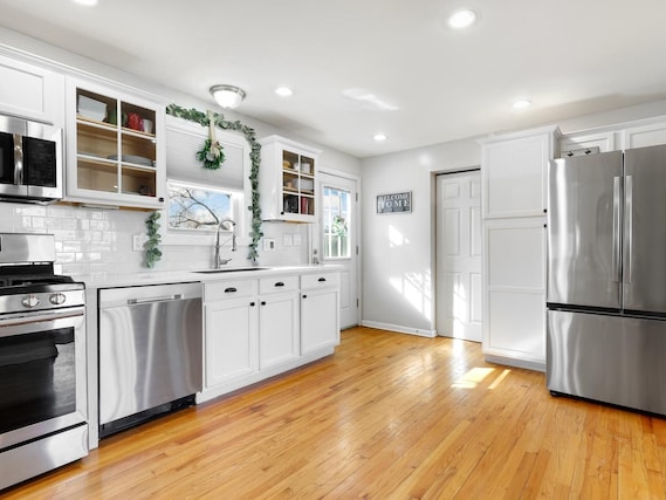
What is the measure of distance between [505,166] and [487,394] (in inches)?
83.1

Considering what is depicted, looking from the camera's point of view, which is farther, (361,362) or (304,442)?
(361,362)

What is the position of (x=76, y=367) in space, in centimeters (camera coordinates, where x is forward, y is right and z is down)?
(207, -140, 64)

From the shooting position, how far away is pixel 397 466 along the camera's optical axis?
1.99 metres

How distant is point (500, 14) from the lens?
2.14 metres

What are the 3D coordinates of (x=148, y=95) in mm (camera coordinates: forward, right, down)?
(2742, -1343, -1124)

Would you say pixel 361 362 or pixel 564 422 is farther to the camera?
pixel 361 362

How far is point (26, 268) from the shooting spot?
2270 millimetres

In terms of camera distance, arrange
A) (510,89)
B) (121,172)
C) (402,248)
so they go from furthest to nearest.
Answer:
(402,248), (510,89), (121,172)

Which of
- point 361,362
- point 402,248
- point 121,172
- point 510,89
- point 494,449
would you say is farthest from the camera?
point 402,248

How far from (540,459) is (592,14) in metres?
2.58

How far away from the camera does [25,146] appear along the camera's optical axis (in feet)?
7.20

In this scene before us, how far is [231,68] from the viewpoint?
9.37ft

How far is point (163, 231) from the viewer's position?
10.2 ft

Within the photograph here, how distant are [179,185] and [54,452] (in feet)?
6.87

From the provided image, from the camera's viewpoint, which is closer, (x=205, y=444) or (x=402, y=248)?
(x=205, y=444)

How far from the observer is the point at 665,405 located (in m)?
2.46

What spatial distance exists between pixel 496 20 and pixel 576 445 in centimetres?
258

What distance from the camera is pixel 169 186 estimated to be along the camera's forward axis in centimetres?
323

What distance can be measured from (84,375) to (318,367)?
2027 millimetres

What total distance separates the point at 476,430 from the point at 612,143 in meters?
2.74

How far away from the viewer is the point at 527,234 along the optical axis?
3.47 m

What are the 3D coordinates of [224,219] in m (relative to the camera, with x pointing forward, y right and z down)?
(3.60, -1.04, -0.29)
